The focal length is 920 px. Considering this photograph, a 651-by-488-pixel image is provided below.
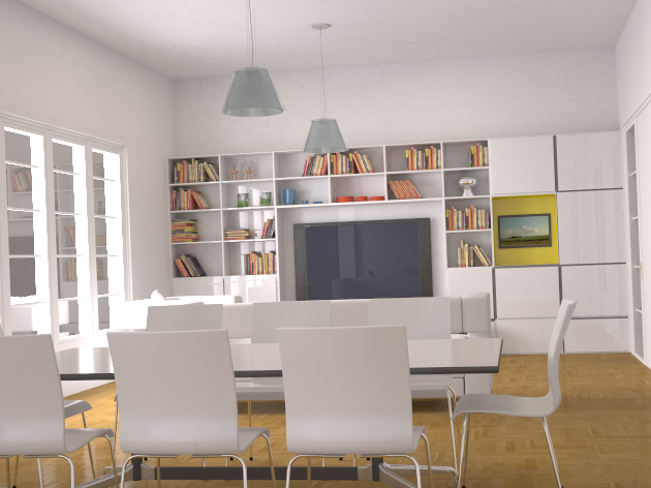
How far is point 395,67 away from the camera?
11047 millimetres

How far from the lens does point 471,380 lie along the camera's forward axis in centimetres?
668

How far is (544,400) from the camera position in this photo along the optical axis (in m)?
4.27

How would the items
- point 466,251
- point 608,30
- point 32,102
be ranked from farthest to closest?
point 466,251
point 608,30
point 32,102

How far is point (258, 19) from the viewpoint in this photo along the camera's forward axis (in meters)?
8.85

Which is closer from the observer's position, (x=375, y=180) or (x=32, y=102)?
(x=32, y=102)

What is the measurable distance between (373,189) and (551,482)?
6.71 metres

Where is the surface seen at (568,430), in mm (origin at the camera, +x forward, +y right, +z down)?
(5868, 1576, 1207)

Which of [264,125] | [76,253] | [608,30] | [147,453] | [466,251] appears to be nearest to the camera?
[147,453]

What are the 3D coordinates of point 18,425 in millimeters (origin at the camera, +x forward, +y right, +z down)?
(3599, -1194, 705)

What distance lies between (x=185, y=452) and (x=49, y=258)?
5.30 m

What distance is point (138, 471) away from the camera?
14.8 ft

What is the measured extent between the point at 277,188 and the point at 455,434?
5672 mm

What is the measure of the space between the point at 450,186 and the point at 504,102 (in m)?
1.18

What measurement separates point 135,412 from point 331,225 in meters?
7.59

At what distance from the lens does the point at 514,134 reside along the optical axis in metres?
10.8

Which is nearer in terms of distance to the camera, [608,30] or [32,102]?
[32,102]

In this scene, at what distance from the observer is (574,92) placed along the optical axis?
1061 cm

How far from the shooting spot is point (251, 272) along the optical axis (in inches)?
436

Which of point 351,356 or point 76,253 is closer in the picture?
point 351,356

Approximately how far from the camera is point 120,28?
905cm

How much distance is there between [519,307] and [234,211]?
3656 millimetres

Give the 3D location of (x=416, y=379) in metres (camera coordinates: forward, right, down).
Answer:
(5.19, 0.52, 0.77)
